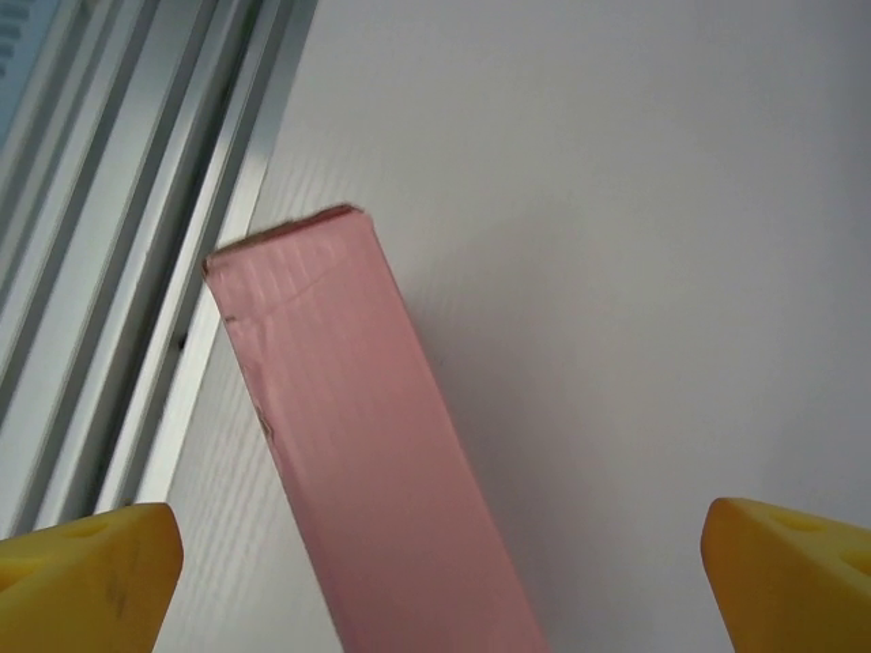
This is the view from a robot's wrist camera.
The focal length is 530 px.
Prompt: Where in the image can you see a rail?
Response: (121, 245)

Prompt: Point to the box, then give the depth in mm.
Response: (381, 449), 113 mm

